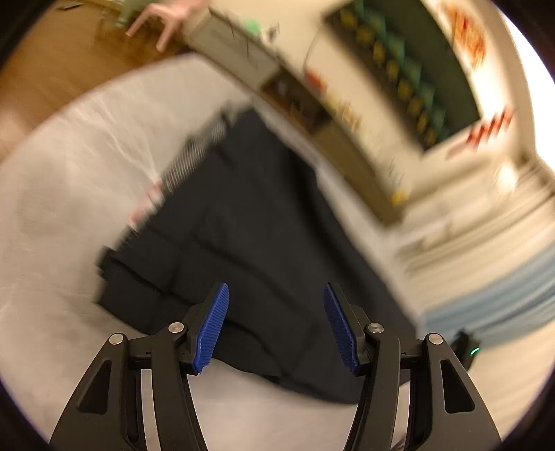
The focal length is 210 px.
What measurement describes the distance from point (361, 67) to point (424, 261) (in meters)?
2.079

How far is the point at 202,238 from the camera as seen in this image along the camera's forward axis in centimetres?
20.7

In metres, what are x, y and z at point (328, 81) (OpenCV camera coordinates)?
(0.451, -1.222, 1.403)

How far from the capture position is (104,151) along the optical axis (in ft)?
0.549

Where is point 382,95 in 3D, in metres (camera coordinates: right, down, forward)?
(0.914, -1.138, 1.377)

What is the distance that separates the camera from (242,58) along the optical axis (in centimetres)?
108.6

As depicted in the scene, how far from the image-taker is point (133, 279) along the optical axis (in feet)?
0.475

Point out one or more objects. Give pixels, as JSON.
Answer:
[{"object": "black garment", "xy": [250, 243]}, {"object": "pale table", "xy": [62, 194]}]

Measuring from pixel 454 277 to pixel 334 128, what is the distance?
6.521 feet

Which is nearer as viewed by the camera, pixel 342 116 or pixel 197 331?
pixel 197 331

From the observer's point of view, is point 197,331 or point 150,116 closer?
point 197,331

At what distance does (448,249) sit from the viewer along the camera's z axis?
71.41 inches

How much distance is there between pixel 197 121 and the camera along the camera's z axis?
11.26 inches

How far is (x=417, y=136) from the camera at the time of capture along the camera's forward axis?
149.6 cm

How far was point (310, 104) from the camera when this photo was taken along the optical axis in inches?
58.04

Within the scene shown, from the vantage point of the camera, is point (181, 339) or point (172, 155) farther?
point (172, 155)

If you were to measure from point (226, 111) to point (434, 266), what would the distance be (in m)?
2.521

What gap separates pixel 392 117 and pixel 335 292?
2.021 meters
